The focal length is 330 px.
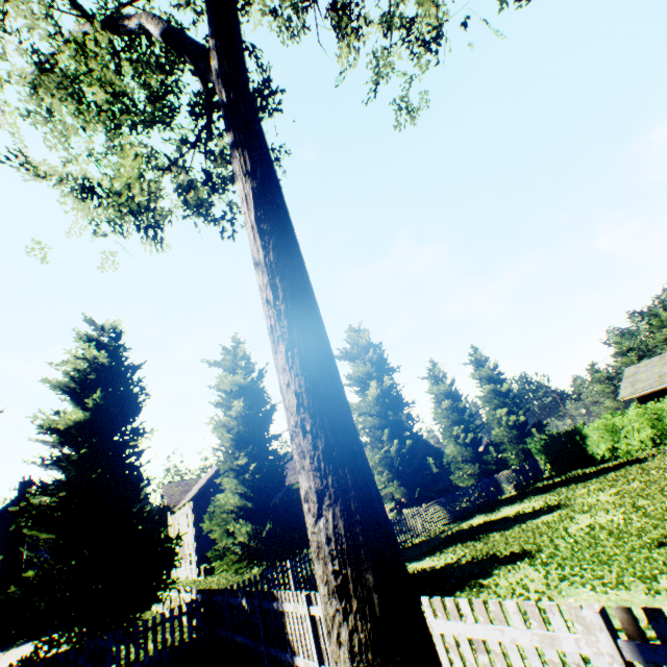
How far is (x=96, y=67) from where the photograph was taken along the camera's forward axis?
7613mm

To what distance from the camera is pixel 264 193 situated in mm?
3699

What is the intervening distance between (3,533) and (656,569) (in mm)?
43243

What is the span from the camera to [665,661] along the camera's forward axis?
222 centimetres

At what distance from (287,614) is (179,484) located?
47932 millimetres

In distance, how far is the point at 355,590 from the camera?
2.19 metres

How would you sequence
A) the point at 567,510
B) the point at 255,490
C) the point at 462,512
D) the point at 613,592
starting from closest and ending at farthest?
1. the point at 613,592
2. the point at 567,510
3. the point at 255,490
4. the point at 462,512

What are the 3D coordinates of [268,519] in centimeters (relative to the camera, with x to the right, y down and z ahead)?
(-297, 848, 1521)

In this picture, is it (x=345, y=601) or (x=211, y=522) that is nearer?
(x=345, y=601)

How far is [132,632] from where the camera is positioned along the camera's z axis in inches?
379

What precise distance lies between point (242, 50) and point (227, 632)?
1326 cm

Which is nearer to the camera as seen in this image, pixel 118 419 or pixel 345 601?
pixel 345 601

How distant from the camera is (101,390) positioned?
13086mm

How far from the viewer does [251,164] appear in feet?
12.7

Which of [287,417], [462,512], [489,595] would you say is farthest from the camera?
[462,512]

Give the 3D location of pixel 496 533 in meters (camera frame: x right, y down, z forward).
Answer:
(6.20, 7.58, 12.67)

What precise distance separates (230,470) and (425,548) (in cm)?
903

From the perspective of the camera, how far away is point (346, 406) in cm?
294

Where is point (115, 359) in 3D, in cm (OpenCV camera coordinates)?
(-883, 103, 1348)

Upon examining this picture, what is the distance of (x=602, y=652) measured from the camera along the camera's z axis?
96.5 inches

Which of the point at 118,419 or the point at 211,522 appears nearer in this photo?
the point at 118,419

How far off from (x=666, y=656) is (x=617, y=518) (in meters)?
10.3

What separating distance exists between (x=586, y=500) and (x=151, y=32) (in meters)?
19.9
